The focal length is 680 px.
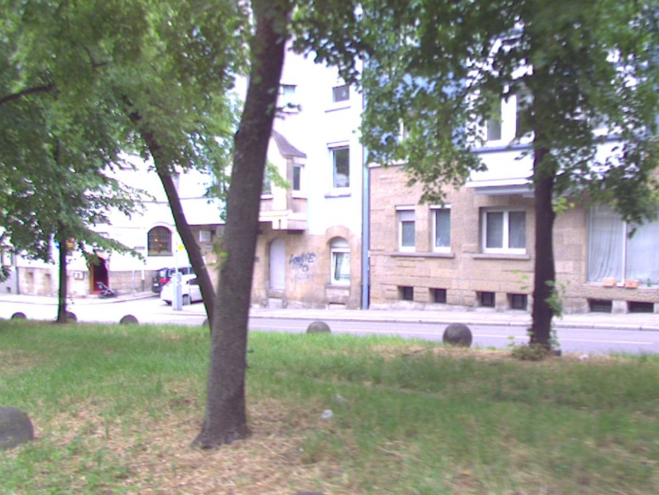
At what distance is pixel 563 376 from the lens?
6.63m

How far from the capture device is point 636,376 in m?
6.40

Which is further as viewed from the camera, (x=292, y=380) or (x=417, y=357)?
(x=417, y=357)

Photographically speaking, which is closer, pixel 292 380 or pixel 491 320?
pixel 292 380

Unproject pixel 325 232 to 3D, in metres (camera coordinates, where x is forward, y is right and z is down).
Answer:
(27.24, -0.09, -0.58)

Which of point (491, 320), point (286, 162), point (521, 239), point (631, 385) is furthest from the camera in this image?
point (286, 162)

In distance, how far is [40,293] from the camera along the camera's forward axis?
49.1m

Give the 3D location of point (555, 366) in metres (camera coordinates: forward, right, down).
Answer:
(7.49, 2.58, 1.32)

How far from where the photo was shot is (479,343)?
1062 cm

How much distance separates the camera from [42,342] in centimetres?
1491

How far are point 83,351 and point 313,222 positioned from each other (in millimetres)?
16152

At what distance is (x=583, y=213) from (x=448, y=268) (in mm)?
5200

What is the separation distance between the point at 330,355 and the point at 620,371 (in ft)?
13.1

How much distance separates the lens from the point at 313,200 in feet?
91.3

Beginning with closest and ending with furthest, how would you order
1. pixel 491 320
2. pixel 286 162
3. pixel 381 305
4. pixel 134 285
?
pixel 491 320 → pixel 381 305 → pixel 286 162 → pixel 134 285

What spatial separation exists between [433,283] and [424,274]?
17.1 inches

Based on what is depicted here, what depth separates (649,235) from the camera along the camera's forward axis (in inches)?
700

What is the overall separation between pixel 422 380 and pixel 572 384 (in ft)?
5.50

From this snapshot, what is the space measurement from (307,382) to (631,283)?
43.6ft

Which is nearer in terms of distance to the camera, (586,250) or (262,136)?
(262,136)

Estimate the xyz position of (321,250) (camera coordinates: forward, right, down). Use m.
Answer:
(27.46, -0.23, 0.15)

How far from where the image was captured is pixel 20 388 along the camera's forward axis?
8783mm

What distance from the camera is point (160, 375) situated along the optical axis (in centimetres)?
877
